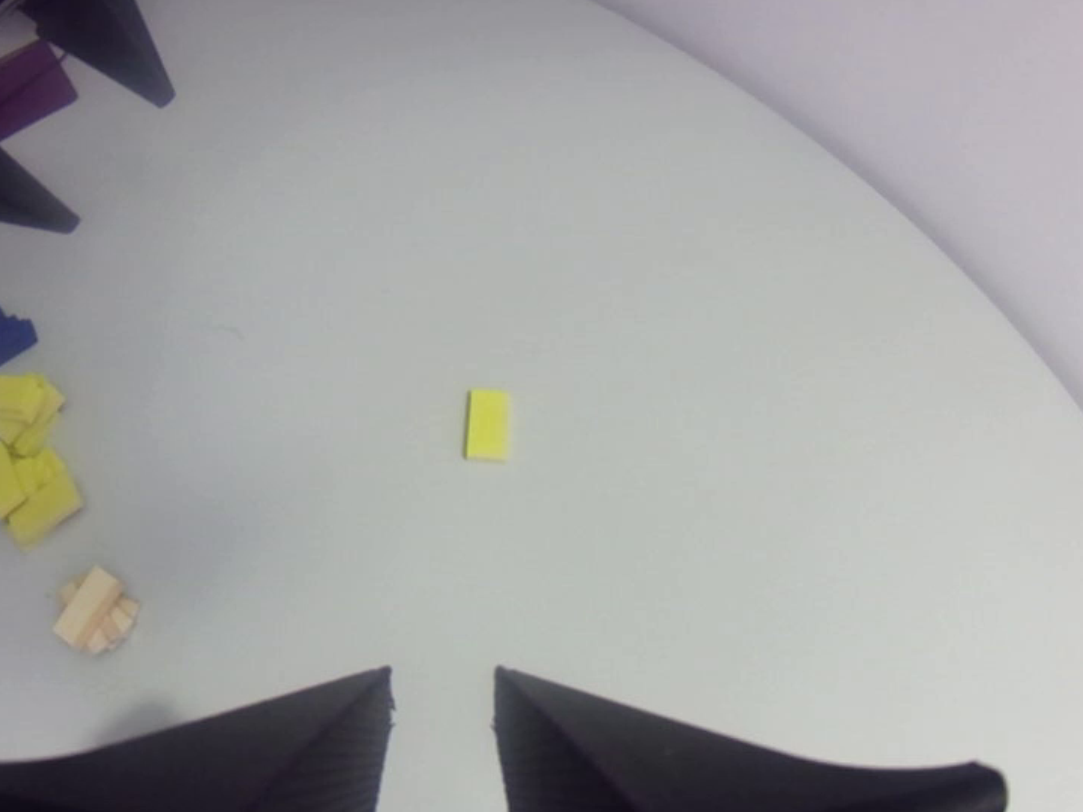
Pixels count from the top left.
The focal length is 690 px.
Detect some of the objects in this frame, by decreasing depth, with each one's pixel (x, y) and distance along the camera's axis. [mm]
yellow rectangular block: [488, 418], 363 mm
yellow block: [35, 473], 320 mm
yellow rectangular block: [59, 499], 318 mm
yellow rectangular block: [98, 591], 297 mm

